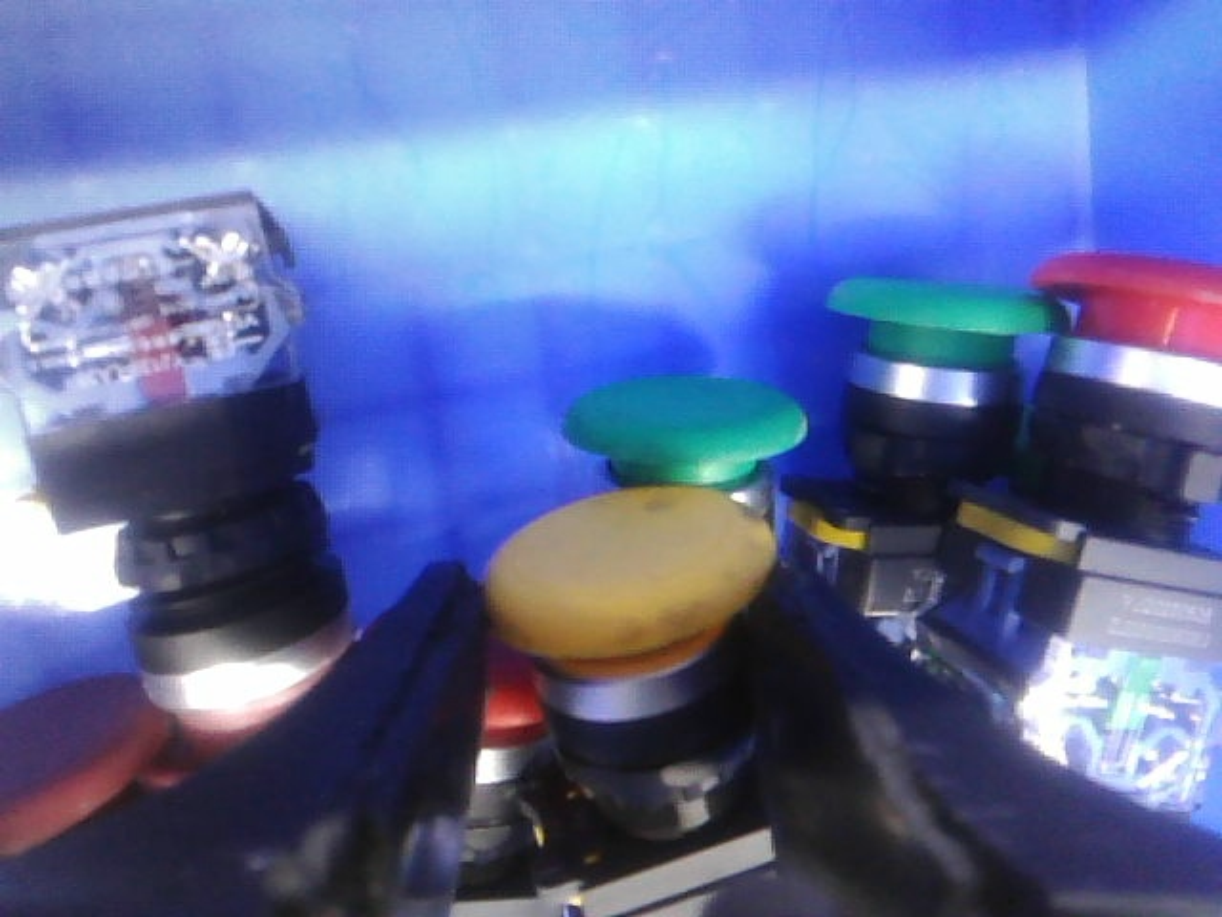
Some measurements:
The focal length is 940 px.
Question: Would moving the red button at (1159, 304) a bit to the left, as the camera sees it, bring it sideways closer to the yellow button at (631, 572)?
Answer: yes

Question: Which direction, right or left from the camera's perspective, does the red button at (1159, 304) travel if someone pushes it directly toward the yellow button at (631, 572)?
Answer: left

